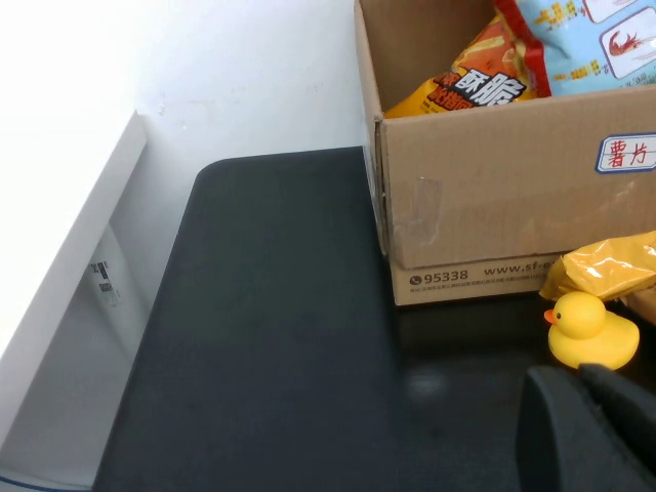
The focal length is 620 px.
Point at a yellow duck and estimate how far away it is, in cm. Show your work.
Pixel: (589, 328)
Edges: (568, 364), (606, 310)
Apparent size = sqrt((606 - 568)^2 + (364 - 310)^2) = 66 px
Physical size ≈ 4.0 cm
Distance from the camera = focal length * physical size / apparent size = 620 * 4.0 / 66 = 37.6 cm
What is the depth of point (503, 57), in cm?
49.1
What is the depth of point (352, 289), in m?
0.463
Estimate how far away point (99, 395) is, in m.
0.742
